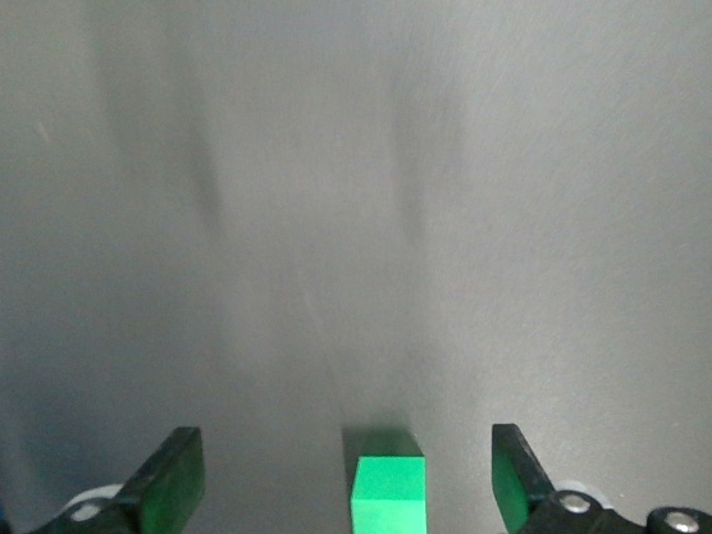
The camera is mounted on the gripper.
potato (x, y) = not in this picture
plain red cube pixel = plain red cube not visible
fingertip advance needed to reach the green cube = 2.3in
